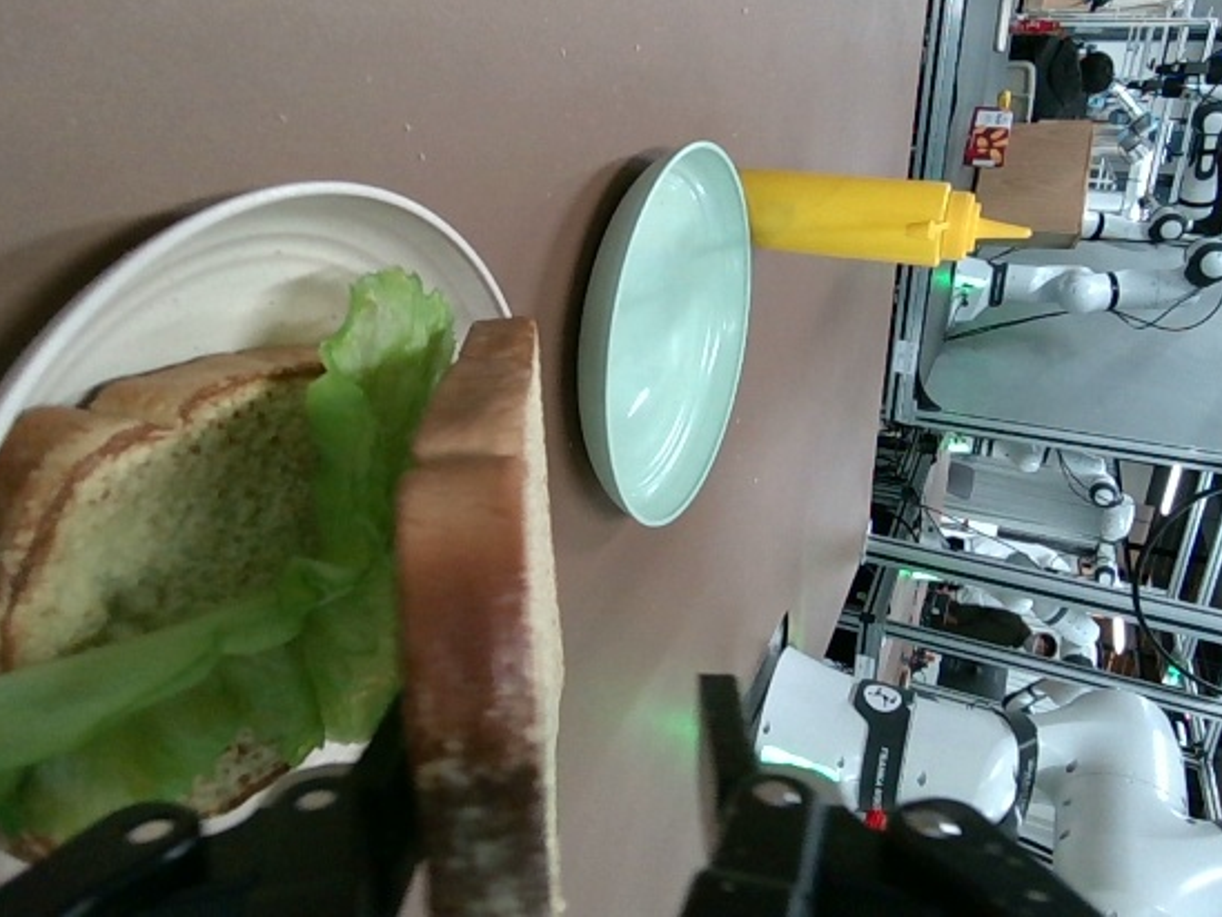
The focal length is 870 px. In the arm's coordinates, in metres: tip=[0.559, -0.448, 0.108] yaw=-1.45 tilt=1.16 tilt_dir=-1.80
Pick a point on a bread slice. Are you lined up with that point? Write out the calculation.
Bread slice: at (139, 495)
Spot straight below the gripper: (246, 608)
Gap right in the image ≈ -0.011 m
Gap up in the image ≈ 0.033 m
Image right, in the arm's axes = (cos(yaw), sin(yaw)) = (cos(-1.45), sin(-1.45)) = (0.121, -0.993)
Image up, in the arm's axes = (-sin(yaw), cos(yaw)) = (0.993, 0.121)
Move = gap right × image right + gap up × image up = -0.011 × (0.121, -0.993) + 0.033 × (0.993, 0.121) = (0.031, 0.015) m
New position = tip + move = (0.559, -0.448) + (0.031, 0.015) = (0.590, -0.433) m
Distance to move = √(0.031² + 0.015²) = 0.034 m
Lined up (within 0.02 m)? 0.034 ≥ 0.02, so no
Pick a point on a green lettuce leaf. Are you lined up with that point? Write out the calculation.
Green lettuce leaf: at (341, 519)
Spot straight below the gripper: (246, 608)
Gap right in the image ≈ 0.026 m
Gap up in the image ≈ 0.010 m
Image right, in the arm's axes = (cos(yaw), sin(yaw)) = (cos(-1.45), sin(-1.45)) = (0.121, -0.993)
Image up, in the arm's axes = (-sin(yaw), cos(yaw)) = (0.993, 0.121)
Move = gap right × image right + gap up × image up = 0.026 × (0.121, -0.993) + 0.010 × (0.993, 0.121) = (0.013, -0.025) m
New position = tip + move = (0.559, -0.448) + (0.013, -0.025) = (0.572, -0.473) m
Distance to move = √(0.013² + (-0.025)²) = 0.028 m
Lined up (within 0.02 m)? 0.028 ≥ 0.02, so no
